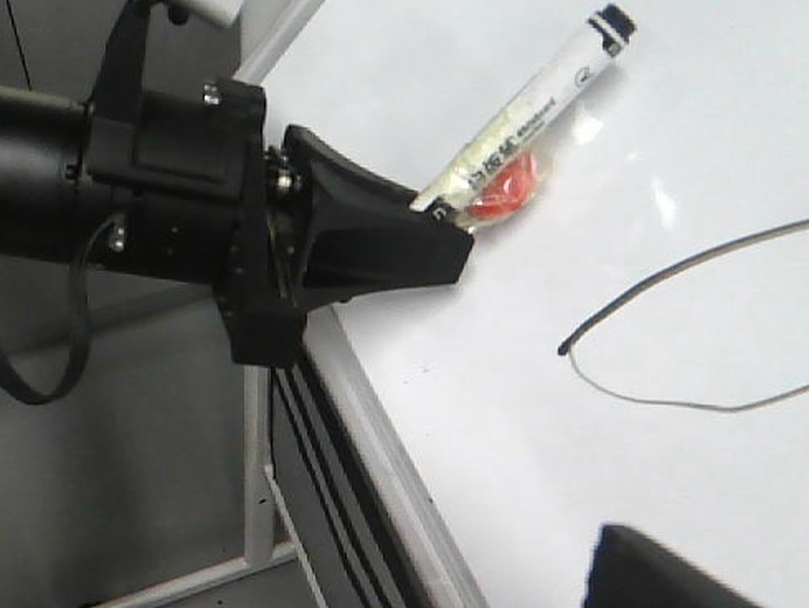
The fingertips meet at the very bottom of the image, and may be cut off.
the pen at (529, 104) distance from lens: 0.291 metres
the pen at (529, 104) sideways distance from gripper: Right: 0.089 metres
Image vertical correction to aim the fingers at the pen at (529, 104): Up
